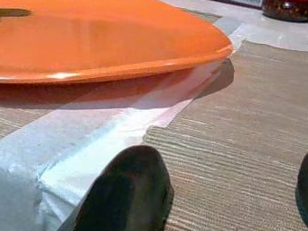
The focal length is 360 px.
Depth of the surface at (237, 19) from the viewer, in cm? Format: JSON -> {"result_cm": 38.9}
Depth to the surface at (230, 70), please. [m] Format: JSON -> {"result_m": 0.218}
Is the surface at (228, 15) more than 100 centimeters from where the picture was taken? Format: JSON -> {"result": false}
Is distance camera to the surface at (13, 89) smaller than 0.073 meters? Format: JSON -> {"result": false}
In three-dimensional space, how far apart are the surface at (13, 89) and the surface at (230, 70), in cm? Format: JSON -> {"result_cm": 11.9}
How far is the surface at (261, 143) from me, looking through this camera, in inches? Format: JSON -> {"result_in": 5.4}
